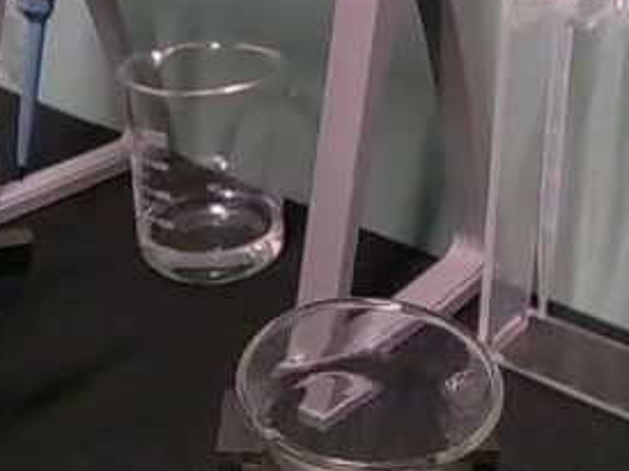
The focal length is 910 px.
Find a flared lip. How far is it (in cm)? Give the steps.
Location: (262, 53)
Edges: (118, 70), (281, 70)
Size in pixels = 281 − 118 = 163 px
True size ≈ 9.1 cm
Depth = focal length × true size / size in pixels = 910 × 9.1 / 163 = 50.8 cm
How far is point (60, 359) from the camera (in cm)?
44.3
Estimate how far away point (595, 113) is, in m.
0.432
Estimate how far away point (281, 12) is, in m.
0.566
